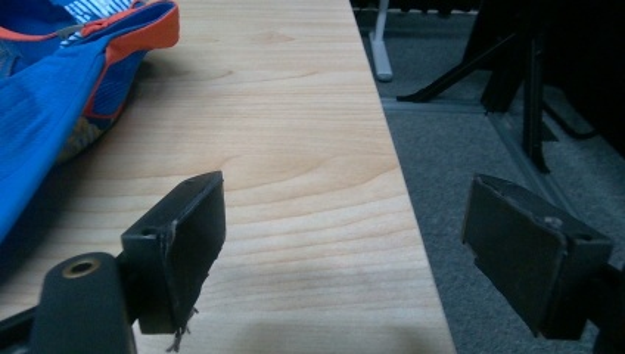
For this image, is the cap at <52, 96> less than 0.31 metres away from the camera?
yes

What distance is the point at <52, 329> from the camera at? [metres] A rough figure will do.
About 0.05 metres from the camera.

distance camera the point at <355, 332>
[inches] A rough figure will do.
About 5 inches from the camera.

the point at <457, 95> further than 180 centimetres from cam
no

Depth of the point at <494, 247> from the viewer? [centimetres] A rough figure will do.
Roughly 8 centimetres from the viewpoint.

